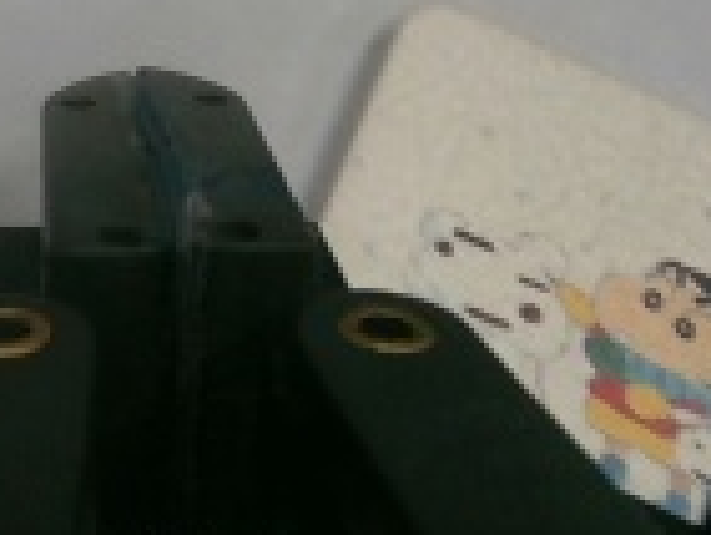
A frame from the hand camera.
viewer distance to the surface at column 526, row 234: 5.1 inches
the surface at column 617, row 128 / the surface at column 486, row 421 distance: 3.0 inches
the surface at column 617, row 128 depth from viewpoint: 5.6 inches
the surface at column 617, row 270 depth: 5.2 inches
